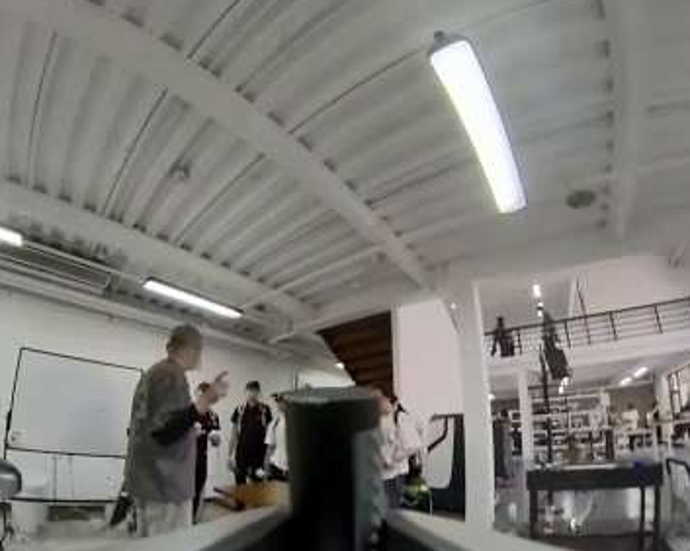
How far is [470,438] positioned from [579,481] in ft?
3.29

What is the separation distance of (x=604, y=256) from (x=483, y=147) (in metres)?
1.85

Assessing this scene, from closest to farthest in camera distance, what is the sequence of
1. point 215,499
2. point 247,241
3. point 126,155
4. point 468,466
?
point 126,155 → point 468,466 → point 247,241 → point 215,499

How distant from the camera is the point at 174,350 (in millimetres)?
1396

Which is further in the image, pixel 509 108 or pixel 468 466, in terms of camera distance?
pixel 468 466

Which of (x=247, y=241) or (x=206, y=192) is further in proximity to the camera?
(x=247, y=241)

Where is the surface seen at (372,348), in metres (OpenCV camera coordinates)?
(0.420, 1.094, 4.353)

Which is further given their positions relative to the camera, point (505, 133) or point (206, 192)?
point (206, 192)

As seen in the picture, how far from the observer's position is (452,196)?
2320mm

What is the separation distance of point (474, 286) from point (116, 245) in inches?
134.58

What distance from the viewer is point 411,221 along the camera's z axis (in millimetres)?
2620

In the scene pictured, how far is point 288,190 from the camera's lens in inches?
90.53

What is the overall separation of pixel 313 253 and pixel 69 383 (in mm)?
2650

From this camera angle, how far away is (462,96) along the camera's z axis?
128.0 cm

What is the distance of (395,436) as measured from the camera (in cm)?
202.0

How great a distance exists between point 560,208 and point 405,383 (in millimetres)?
2334

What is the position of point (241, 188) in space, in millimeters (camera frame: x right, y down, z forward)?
(-780, -689, 2255)

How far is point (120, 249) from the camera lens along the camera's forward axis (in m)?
2.36

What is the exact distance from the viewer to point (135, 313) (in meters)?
3.22

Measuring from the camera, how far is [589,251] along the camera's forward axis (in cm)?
237.6

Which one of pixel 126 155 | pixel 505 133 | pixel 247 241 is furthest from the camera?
pixel 247 241

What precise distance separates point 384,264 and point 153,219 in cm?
229.9

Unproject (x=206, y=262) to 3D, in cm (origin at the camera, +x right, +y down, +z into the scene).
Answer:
(-145.4, -18.1, 300.8)
